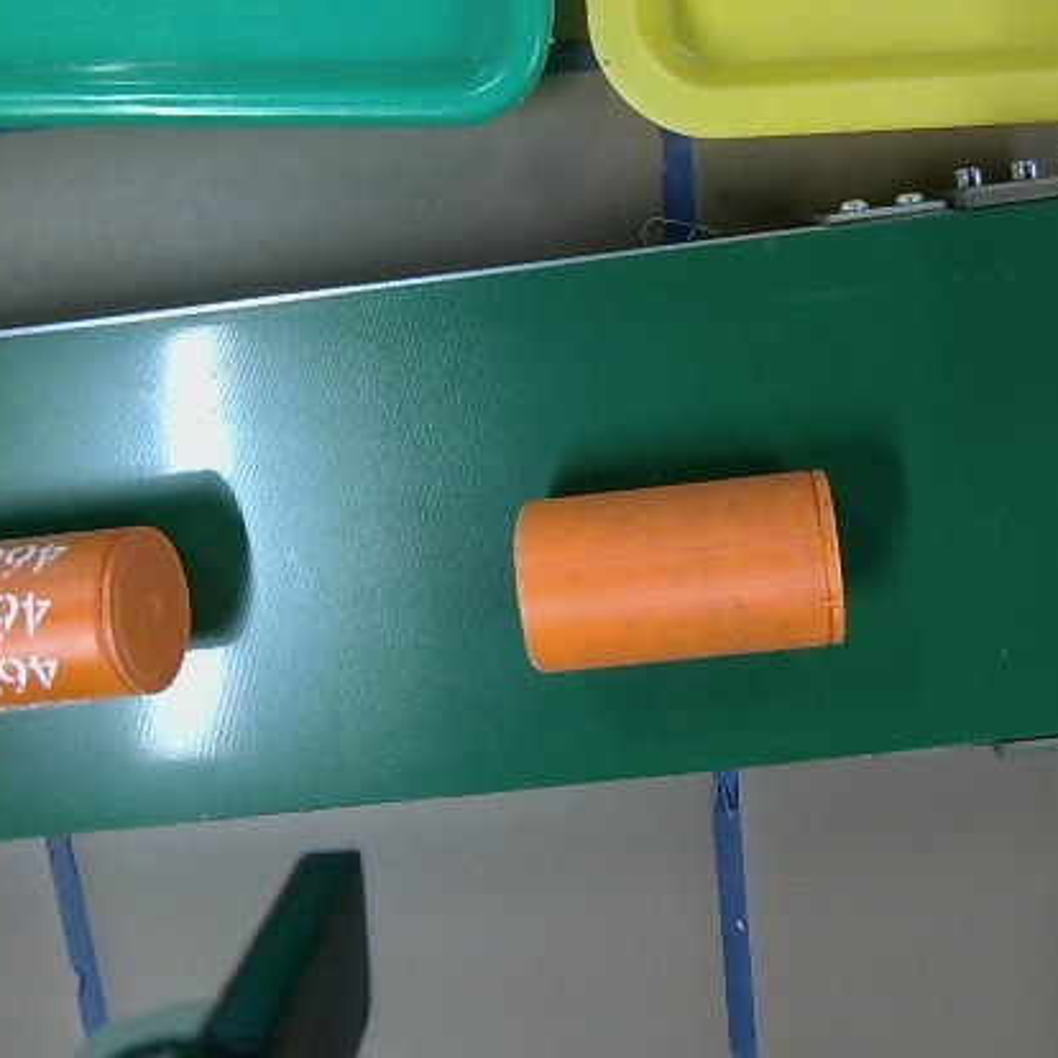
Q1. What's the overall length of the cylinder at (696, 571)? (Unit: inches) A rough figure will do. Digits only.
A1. 3

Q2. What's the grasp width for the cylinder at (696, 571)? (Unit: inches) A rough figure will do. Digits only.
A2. 2

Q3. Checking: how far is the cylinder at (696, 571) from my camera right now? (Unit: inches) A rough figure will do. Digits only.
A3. 12

